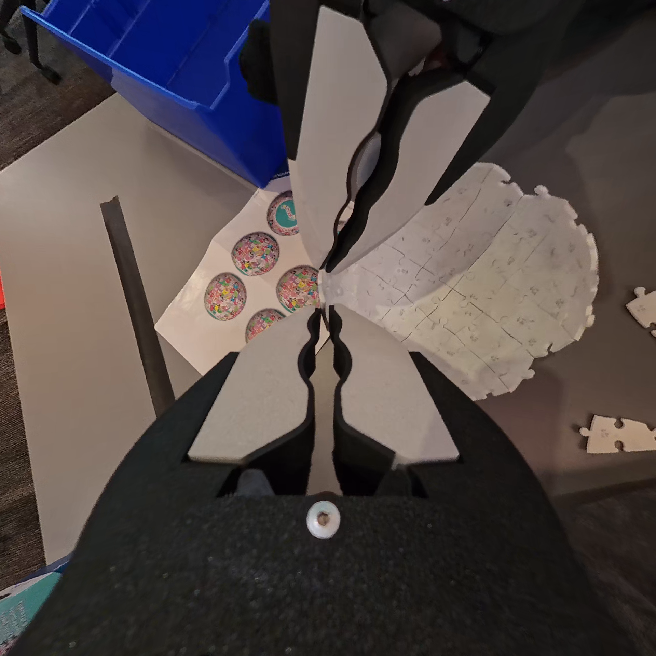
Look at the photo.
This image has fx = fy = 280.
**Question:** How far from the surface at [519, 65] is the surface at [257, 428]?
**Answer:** Estimated: 5.5 in.

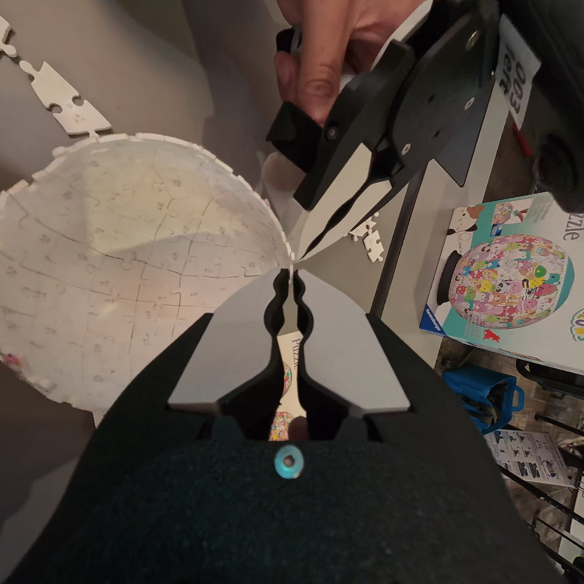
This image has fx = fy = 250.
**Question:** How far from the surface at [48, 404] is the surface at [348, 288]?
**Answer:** Estimated: 10.7 in.

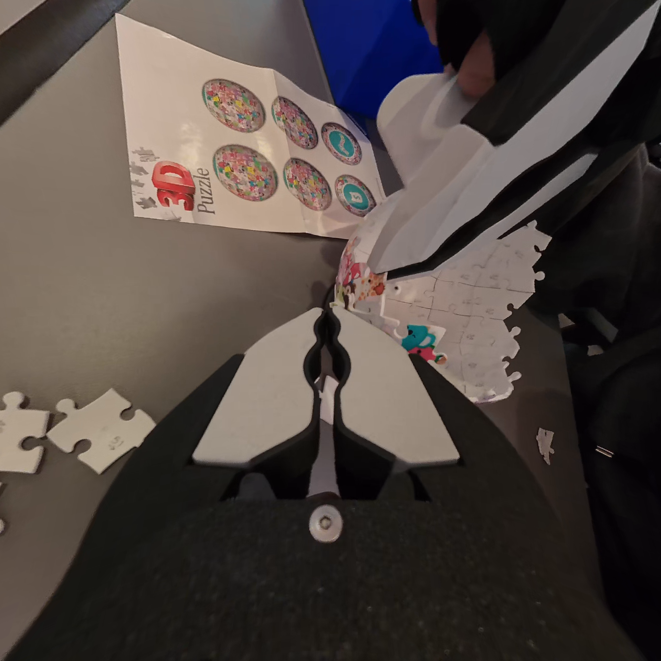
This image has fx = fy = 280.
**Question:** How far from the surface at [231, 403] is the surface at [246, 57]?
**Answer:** Estimated: 11.6 in.

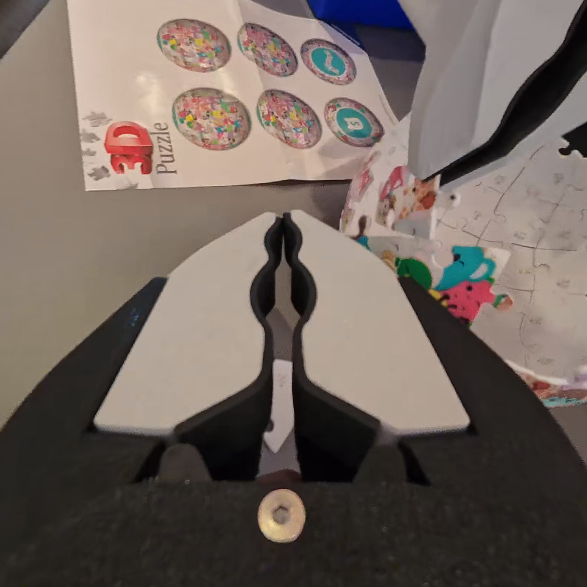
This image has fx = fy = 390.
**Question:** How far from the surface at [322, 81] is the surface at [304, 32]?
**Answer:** Estimated: 1.9 in.

